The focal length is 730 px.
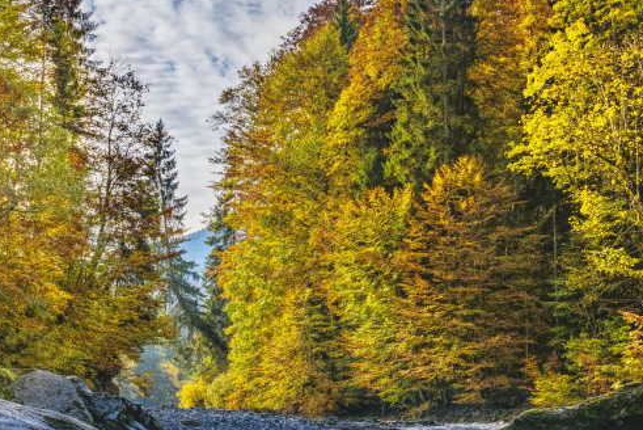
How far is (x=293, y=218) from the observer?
28007 millimetres

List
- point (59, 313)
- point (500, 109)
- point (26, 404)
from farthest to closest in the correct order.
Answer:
point (500, 109) → point (59, 313) → point (26, 404)

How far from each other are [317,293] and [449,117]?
821cm

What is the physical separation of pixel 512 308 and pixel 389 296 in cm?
394

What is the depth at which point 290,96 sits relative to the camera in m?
29.1

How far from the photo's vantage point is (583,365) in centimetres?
2166

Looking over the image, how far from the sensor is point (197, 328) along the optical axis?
128 feet

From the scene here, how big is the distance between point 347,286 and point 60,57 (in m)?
12.6

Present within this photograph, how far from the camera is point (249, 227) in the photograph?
2874 cm

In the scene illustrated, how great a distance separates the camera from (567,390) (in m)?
21.3

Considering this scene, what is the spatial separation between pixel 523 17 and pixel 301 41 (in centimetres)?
961

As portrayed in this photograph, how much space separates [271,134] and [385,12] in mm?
7843

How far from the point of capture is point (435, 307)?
23.0m

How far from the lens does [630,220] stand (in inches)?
831

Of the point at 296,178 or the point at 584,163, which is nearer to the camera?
the point at 584,163

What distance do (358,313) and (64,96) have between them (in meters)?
12.6

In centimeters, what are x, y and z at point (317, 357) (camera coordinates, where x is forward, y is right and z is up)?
(2665, -17, -513)

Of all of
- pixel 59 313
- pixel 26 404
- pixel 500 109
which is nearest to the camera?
pixel 26 404

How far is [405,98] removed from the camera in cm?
2865

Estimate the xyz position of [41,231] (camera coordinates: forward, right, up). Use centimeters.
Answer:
(1892, -741, -43)

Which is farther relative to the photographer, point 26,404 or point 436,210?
point 436,210

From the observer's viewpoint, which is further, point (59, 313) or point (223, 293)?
point (223, 293)

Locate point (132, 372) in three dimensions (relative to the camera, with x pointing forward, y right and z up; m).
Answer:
(27.62, -7.19, -5.98)
